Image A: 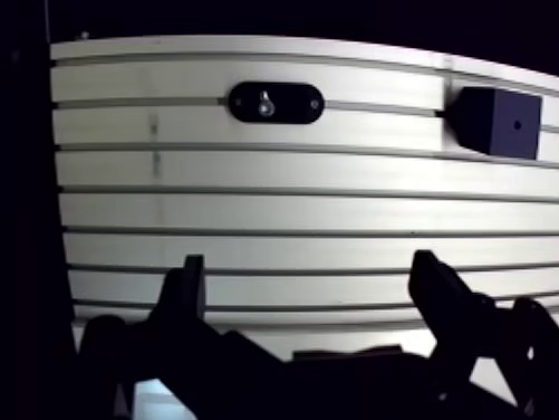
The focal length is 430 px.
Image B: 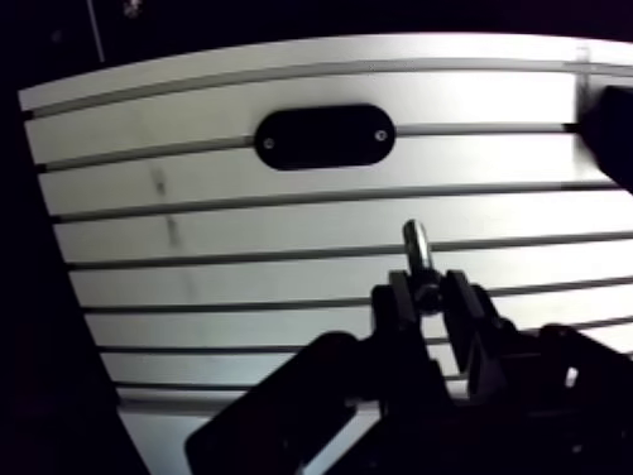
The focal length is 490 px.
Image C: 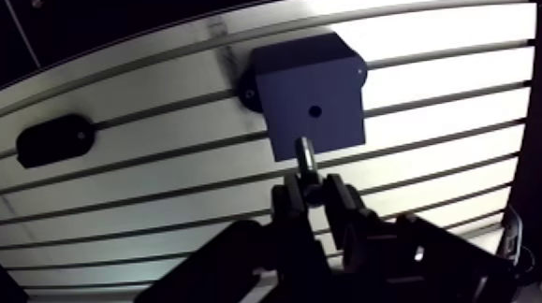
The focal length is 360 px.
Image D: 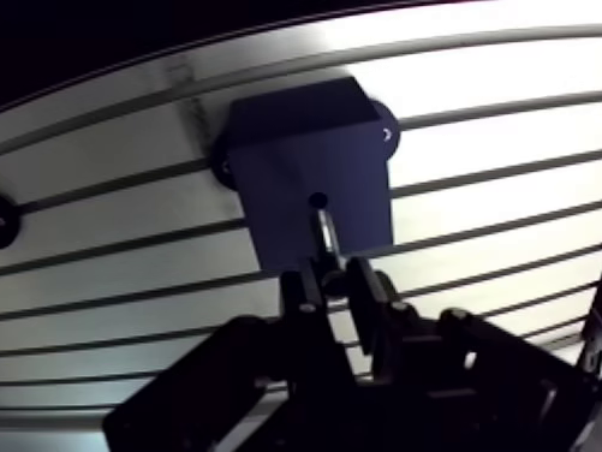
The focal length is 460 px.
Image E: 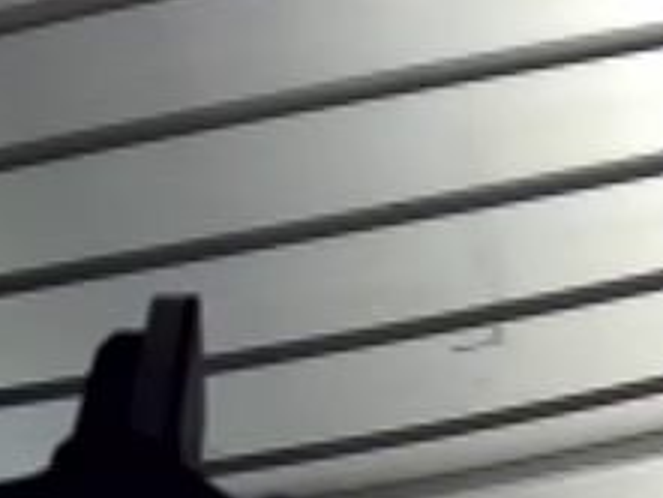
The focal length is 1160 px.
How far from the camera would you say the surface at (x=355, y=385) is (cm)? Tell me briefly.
Close to 46 cm.
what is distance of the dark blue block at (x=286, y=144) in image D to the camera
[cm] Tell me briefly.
Maybe 21 cm.
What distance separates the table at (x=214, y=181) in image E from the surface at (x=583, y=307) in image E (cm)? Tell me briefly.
approx 15 cm
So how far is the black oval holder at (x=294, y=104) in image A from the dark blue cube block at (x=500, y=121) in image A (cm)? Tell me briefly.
Around 23 cm, point to point.
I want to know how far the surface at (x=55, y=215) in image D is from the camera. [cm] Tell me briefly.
30 cm, roughly.
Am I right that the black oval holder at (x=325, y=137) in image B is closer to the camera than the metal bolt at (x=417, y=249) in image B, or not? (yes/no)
No
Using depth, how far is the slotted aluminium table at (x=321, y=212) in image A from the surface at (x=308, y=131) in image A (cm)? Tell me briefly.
About 10 cm apart.
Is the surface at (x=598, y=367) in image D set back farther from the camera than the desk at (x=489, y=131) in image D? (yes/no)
Yes
